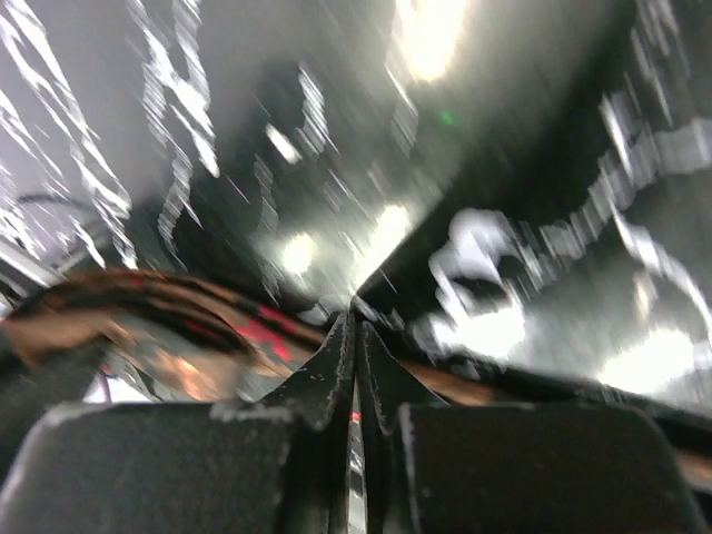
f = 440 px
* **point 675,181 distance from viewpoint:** 7.2 cm.
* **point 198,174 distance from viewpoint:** 14.1 cm.
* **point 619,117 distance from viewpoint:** 7.1 cm.
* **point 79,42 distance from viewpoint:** 12.9 cm.
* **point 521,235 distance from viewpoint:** 9.5 cm.
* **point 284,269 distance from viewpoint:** 15.2 cm.
